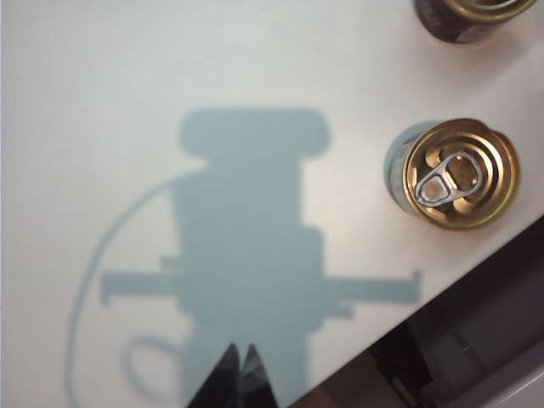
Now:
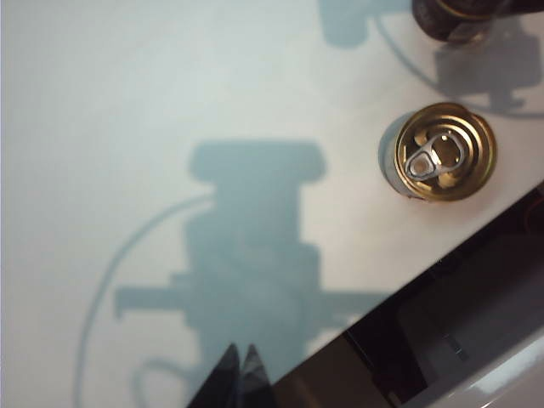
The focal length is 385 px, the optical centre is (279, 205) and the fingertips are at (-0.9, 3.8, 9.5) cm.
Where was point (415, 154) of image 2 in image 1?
[426, 177]
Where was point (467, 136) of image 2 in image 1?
[486, 156]
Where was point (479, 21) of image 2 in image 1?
[494, 23]
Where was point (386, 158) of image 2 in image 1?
[393, 177]
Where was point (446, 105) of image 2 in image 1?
[462, 122]
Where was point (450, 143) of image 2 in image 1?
[466, 163]
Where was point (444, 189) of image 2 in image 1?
[458, 215]
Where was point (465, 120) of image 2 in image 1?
[484, 138]
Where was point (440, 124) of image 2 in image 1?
[456, 142]
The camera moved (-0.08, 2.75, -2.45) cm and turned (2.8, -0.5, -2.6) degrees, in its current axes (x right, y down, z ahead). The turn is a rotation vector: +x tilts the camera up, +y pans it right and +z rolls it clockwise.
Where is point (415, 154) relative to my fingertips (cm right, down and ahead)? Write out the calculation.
In image 1: (426, 177)
Lens distortion: small
With the camera's turn undone = (426, 177) rotated by (-2.8, 0.5, 2.6) degrees = (430, 203)
Disparity in y = 203 - 154 = 49 px
Pixels from centre = 203 - 205 = -2 px
Depth = (focal length * move down - pixels from centre * move ahead) / disparity = (385 * 2.75 - (-2) * (-2.45)) / 49 = (1058.75 - 4.9) / 49 = 1053.85 / 49 = 21.5 cm
Right of the camera = (x - centre x) * depth / focal length = (415 - 279) * 21.5 / 385 = 7.6 cm
Down from the camera = (y - centre y) * depth / focal length = (154 - 205) * 21.5 / 385 = -2.8 cm
From the fingertips = (right, down, depth) - fingertips = (7.6, -2.8, 21.5) - (-0.9, 3.8, 9.5) = (8.5, -6.6, 12.0) cm
Between the fingers? no
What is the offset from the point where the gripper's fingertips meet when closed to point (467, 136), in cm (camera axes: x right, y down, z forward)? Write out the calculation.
In image 1: (486, 156)
Lens distortion: small
With the camera's turn undone = (486, 156) rotated by (-2.8, 0.5, 2.6) degrees = (491, 184)
Disparity in y = 184 - 136 = 48 px
Pixels from centre = 184 - 205 = -21 px
Depth = (focal length * move down - pixels from centre * move ahead) / disparity = (385 * 2.75 - (-21) * (-2.45)) / 48 = (1058.75 - 51.45) / 48 = 1007.3 / 48 = 21.0 cm
Right of the camera = (x - centre x) * depth / focal length = (467 - 279) * 21.0 / 385 = 10.3 cm
Down from the camera = (y - centre y) * depth / focal length = (136 - 205) * 21.0 / 385 = -3.8 cm
From the fingertips = (right, down, depth) - fingertips = (10.3, -3.8, 21.0) - (-0.9, 3.8, 9.5) = (11.2, -7.6, 11.5) cm
Between the fingers? no
